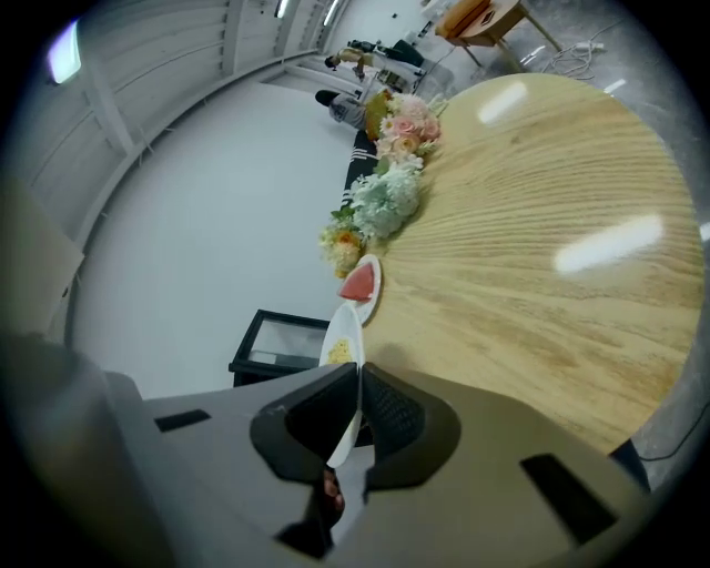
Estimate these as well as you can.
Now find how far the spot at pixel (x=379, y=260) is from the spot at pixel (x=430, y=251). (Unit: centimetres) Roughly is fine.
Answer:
Around 13 cm, point to point.
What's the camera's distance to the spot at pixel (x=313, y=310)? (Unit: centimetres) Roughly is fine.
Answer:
That's 103 cm.
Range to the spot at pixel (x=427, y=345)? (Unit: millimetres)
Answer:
Roughly 165 mm.
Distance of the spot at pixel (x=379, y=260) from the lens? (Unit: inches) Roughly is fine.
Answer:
Depth: 13 in.
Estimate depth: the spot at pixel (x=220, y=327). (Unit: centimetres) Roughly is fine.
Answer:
78 cm, roughly.
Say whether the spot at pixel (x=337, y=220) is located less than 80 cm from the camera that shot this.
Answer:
Yep
